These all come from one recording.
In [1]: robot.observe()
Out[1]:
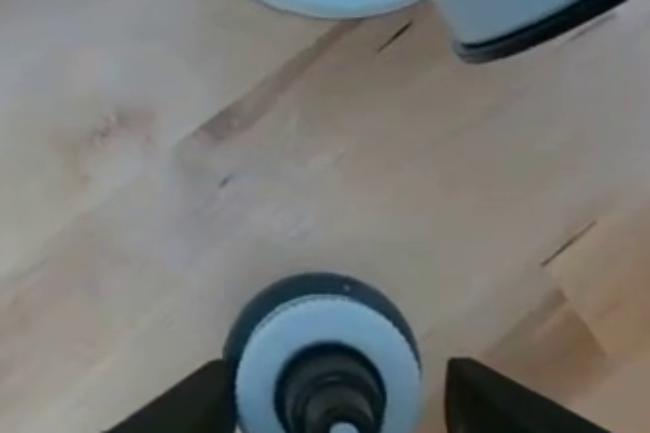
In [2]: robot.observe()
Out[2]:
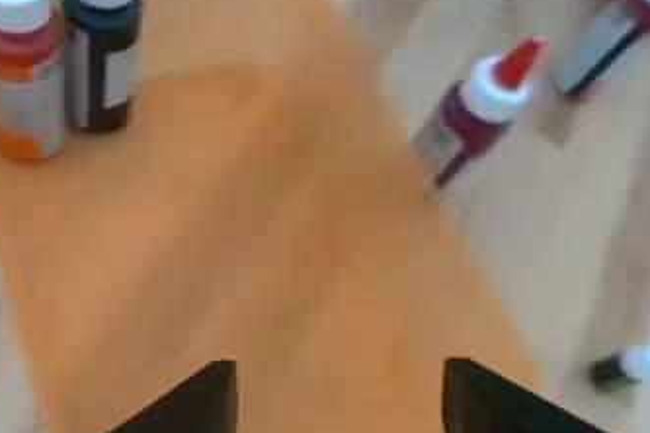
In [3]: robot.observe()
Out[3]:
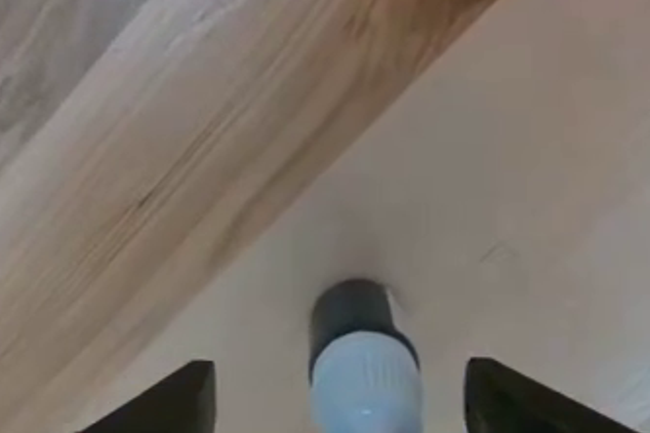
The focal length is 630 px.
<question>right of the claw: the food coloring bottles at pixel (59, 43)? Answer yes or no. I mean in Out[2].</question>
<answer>No.</answer>
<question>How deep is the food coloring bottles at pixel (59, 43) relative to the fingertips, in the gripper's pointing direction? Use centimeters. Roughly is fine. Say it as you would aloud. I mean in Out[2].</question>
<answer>Eighteen centimetres.</answer>
